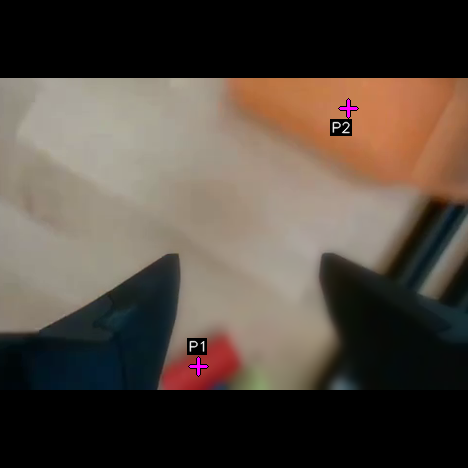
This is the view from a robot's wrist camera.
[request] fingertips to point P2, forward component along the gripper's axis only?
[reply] approx. 15.9cm
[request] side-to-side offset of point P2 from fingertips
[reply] right 8.7cm
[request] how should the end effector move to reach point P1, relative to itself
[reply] left 2.9cm, then down 13.3cm, then forward 8.4cm
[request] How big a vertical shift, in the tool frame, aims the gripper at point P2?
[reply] up 4.7cm
